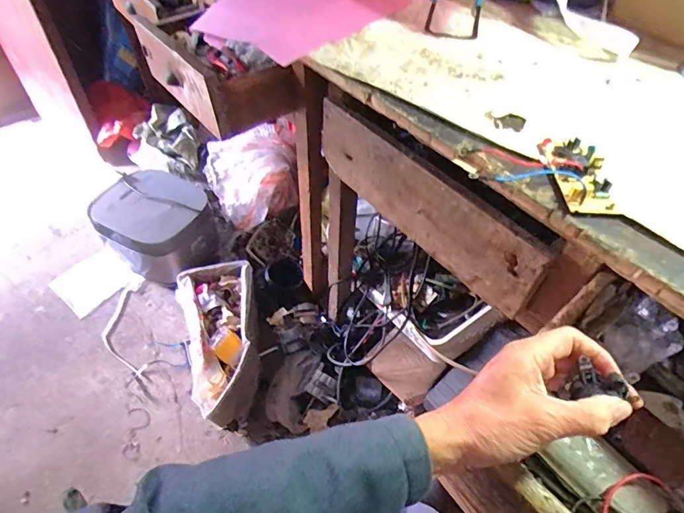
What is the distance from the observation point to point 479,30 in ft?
2.090

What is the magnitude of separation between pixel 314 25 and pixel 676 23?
1.675 ft

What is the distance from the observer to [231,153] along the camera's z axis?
1.270m

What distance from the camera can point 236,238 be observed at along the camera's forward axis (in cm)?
131.5

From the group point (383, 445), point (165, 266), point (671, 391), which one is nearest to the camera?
point (383, 445)

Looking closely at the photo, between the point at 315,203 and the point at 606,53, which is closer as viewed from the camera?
the point at 606,53

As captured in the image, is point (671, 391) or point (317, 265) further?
point (317, 265)

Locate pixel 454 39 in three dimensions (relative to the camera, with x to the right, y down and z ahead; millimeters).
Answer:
(162, -312, 622)

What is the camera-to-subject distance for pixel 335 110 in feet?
2.053

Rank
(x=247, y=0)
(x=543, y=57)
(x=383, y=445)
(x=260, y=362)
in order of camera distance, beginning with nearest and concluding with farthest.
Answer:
(x=383, y=445) < (x=543, y=57) < (x=247, y=0) < (x=260, y=362)

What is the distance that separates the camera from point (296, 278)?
1228mm

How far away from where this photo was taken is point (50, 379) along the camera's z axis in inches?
42.00

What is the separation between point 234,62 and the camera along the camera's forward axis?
2.538 ft

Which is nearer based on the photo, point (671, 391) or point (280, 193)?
point (671, 391)

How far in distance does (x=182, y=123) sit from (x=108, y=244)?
0.444 meters

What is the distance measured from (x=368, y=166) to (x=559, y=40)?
0.328 metres

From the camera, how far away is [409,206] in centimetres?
60.9

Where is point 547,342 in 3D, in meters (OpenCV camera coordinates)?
(0.155, 0.065, 0.327)

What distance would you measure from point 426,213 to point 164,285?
93.9 cm

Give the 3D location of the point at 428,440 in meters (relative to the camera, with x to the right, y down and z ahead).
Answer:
(0.063, 0.134, 0.315)

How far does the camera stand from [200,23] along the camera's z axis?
67.0 cm

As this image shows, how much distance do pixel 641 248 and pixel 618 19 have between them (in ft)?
1.467

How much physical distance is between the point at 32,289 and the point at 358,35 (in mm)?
1142
